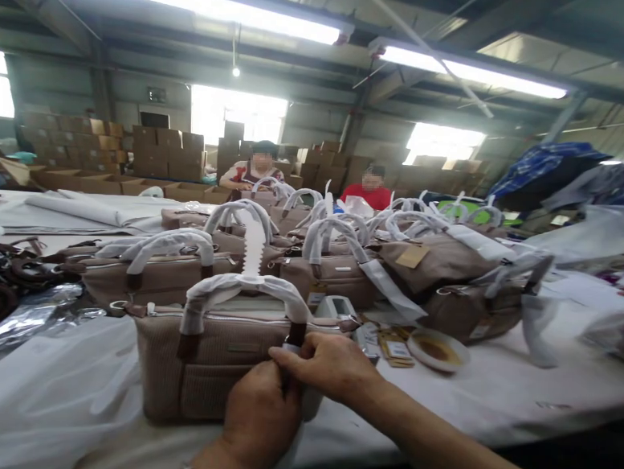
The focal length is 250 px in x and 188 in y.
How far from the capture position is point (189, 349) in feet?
0.981

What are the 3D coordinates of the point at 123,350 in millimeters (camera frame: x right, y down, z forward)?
(-336, 276, 381)

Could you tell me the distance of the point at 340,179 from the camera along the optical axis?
6.362 m

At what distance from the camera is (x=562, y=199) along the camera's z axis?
1.659 m

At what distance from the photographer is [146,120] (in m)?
5.340

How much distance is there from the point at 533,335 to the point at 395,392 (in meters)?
0.599

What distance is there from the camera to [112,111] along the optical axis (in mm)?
5256

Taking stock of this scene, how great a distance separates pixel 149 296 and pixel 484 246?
76.7 cm

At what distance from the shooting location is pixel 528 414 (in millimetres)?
481

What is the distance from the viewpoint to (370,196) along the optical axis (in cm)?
233.8

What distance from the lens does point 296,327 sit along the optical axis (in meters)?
0.317

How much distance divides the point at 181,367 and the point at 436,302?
58.4 centimetres

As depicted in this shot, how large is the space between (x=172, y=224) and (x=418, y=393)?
966 millimetres

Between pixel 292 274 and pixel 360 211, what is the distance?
46.45 inches

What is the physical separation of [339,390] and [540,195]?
7.700 ft

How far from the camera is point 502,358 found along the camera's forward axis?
0.614 meters

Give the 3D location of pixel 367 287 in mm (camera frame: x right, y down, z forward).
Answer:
(142, 192, 687)

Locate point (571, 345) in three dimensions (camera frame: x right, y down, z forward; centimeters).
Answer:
(67.6, 39.2, 74.6)
